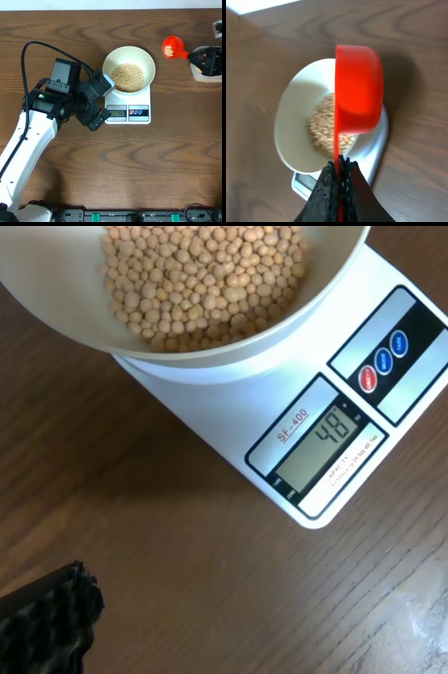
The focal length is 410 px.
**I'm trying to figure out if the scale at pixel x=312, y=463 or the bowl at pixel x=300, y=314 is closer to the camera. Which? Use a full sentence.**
For the scale at pixel x=312, y=463 versus the bowl at pixel x=300, y=314, closer to the camera is the bowl.

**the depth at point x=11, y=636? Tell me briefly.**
Point x=11, y=636 is at a depth of 3.0 in.

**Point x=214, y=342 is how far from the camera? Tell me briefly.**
The camera depth at point x=214, y=342 is 8.5 in.

